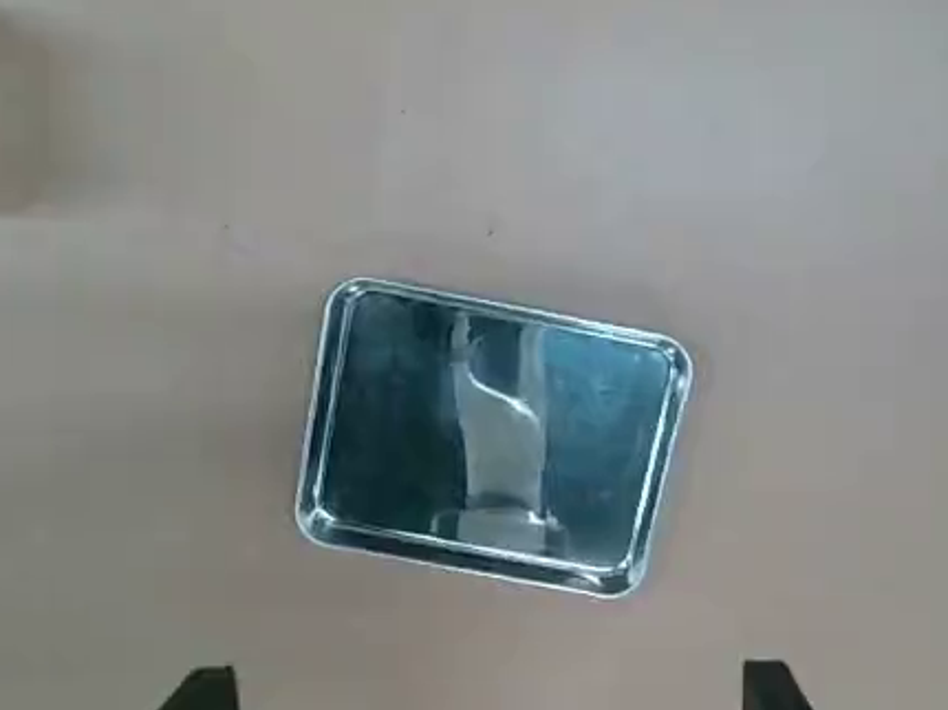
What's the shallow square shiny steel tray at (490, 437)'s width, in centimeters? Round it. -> 27 cm
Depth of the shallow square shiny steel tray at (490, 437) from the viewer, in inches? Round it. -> 25 in
